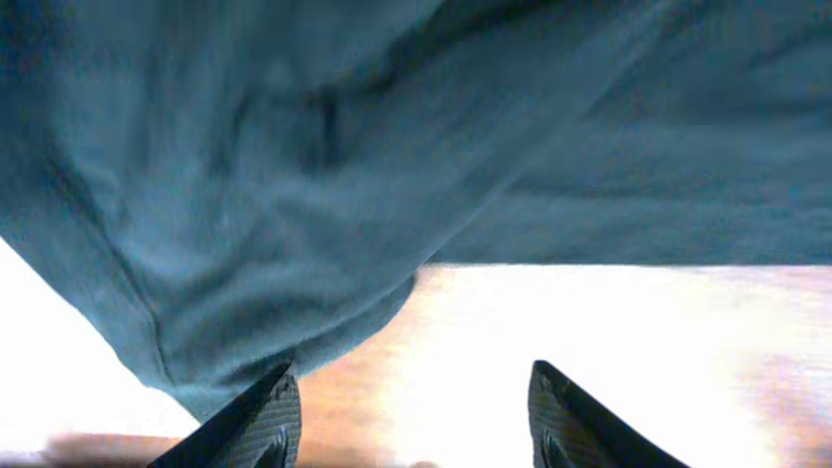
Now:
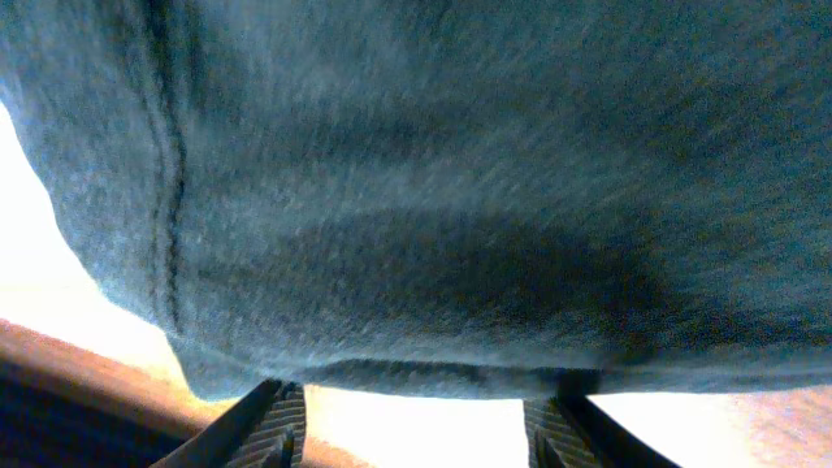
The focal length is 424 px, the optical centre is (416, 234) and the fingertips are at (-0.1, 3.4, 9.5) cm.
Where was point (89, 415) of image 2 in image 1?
out of view
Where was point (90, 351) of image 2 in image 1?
[151, 435]
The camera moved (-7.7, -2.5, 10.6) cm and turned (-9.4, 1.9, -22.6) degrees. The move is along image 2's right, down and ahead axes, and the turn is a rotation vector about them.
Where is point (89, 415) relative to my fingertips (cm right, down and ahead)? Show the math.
Same point in image 1: out of view, so can't triangulate
Depth ~ 14.7 cm
Right of the camera ~ -11.5 cm
Down from the camera ~ 6.4 cm
Offset = (right, down, depth) - fingertips = (-11.5, 6.4, 14.7) - (-0.1, 3.4, 9.5) = (-11.4, 3.0, 5.2) cm
Between the fingers? no
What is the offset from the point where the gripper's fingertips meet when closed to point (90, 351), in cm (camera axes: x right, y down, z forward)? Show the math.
Same point in image 1: (151, 435)
Lens distortion: small
With the camera's turn undone = (151, 435) rotated by (9.4, -1.9, 22.6) degrees = (100, 246)
Shift in y = 246 - 351 = -105 px
Pixels from centre = 246 - 234 = 12 px
Depth = (focal length * move down - pixels from centre * move ahead) / shift = (424 * (-2.5) - 12 * 10.6) / (-105) = (-1060 - 127.2) / (-105) = -1187.2 / (-105) = 11.3 cm
Right of the camera = (x - centre x) * depth / focal length = (90 - 416) * 11.3 / 424 = -8.7 cm
Down from the camera = (y - centre y) * depth / focal length = (351 - 234) * 11.3 / 424 = 3.1 cm
Offset = (right, down, depth) - fingertips = (-8.7, 3.1, 11.3) - (-0.1, 3.4, 9.5) = (-8.6, -0.3, 1.8) cm
Between the fingers? no
